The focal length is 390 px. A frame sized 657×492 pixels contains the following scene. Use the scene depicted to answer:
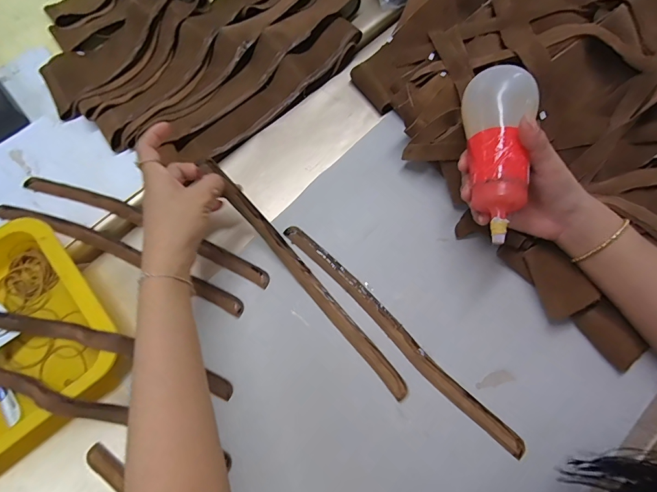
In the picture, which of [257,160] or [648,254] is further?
[257,160]

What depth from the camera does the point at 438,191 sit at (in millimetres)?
447

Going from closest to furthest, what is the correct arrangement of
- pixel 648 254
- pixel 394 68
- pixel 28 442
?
pixel 648 254
pixel 28 442
pixel 394 68

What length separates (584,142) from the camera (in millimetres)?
414

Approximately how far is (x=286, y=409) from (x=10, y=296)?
327 mm

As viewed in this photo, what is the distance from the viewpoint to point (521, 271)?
411mm

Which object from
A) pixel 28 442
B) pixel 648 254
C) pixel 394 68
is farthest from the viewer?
pixel 394 68

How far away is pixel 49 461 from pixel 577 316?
54.4 cm

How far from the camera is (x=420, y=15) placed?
0.503 meters

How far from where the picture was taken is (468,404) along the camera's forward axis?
378 millimetres

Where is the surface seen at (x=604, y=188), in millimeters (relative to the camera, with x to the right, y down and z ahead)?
(280, -58, 395)

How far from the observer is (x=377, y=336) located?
0.402m

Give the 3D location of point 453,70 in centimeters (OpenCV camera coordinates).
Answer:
(14.4, -20.2, 44.6)

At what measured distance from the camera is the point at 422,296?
0.416 meters

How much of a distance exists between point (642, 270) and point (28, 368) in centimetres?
60.4

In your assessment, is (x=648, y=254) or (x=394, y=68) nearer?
(x=648, y=254)

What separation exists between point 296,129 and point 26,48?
0.402 m

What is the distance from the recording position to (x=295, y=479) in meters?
0.366

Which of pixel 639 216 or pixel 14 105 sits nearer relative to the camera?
pixel 639 216

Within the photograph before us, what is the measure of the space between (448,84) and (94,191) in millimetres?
431

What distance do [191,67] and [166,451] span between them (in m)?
0.444

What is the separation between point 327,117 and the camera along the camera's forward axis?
0.497 meters

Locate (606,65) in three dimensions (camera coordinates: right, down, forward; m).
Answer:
(0.288, -0.187, 0.402)
